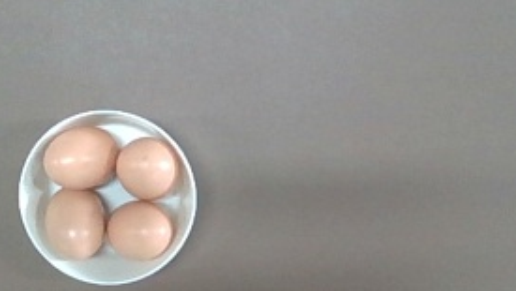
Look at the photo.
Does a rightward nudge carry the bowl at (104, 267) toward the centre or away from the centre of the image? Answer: Toward the centre.
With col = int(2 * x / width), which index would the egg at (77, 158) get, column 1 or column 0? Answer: Column 0.
